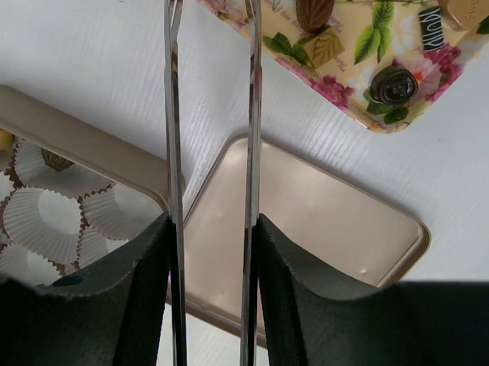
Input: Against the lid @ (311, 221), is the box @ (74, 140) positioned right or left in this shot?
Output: left
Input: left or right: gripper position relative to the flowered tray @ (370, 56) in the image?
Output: left
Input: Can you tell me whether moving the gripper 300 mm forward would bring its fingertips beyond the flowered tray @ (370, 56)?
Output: yes
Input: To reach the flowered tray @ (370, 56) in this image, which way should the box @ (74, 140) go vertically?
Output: up
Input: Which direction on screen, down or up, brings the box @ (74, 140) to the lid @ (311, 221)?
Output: down
